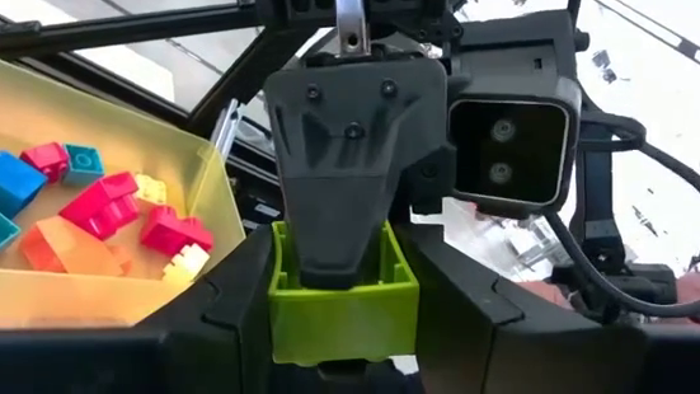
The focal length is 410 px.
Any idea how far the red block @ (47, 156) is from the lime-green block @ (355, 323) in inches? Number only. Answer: 13.1
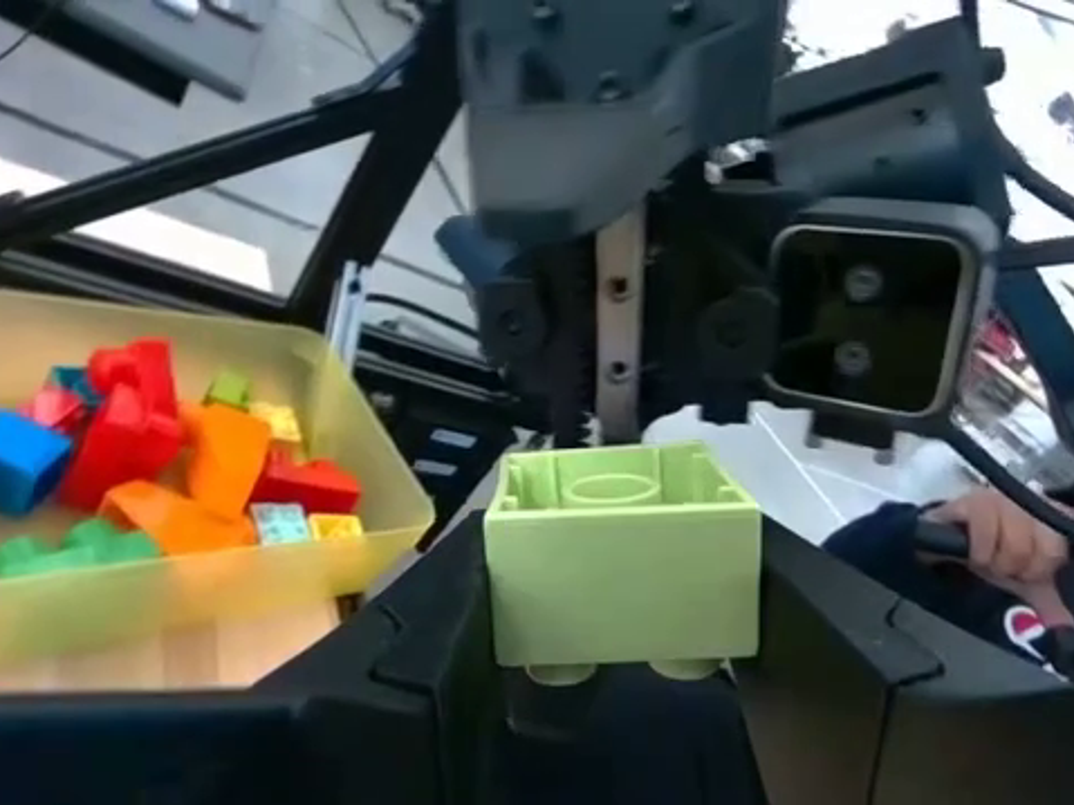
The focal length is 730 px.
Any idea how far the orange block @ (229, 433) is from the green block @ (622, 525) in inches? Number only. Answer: 15.0
